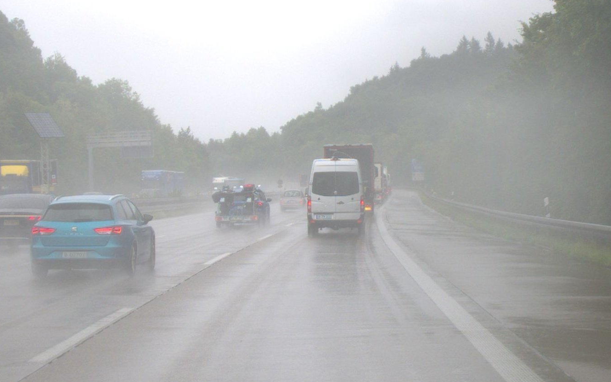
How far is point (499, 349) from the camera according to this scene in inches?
574

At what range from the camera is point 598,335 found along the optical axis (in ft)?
76.4

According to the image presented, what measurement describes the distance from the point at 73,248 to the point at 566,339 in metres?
7.80

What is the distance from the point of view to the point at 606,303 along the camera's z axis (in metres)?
23.1

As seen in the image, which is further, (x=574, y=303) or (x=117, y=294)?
(x=117, y=294)

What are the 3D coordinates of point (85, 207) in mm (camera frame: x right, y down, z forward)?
(-3495, 263, 24790)

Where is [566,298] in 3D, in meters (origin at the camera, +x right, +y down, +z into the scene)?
(3.91, 1.59, 23.30)

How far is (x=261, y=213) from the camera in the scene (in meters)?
62.1

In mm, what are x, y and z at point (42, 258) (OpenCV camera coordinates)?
(-4173, 1067, 24733)

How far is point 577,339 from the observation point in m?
23.3

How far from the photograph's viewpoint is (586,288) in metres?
23.3

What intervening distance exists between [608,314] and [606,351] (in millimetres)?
536

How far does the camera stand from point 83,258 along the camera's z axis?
972 inches

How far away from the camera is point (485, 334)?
16.1 meters

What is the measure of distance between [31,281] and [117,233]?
1601 millimetres

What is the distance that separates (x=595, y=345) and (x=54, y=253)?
8557 mm

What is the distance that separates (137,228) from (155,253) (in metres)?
0.52

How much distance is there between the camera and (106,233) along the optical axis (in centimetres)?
2477

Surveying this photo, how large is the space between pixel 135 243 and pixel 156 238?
0.53 m
